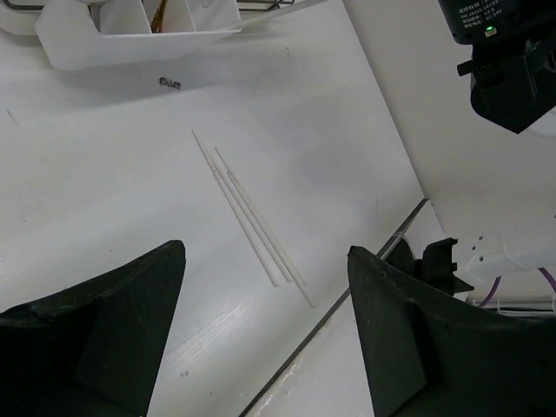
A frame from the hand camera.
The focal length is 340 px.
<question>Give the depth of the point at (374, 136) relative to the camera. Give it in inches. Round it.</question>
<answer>~29 in</answer>
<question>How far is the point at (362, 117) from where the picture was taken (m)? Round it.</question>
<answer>~0.73 m</answer>
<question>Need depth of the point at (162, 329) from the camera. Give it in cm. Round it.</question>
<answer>~12 cm</answer>
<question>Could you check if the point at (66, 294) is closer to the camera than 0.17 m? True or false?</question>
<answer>True</answer>
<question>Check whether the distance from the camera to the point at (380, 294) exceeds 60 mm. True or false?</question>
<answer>True</answer>
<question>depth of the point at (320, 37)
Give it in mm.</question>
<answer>~683 mm</answer>
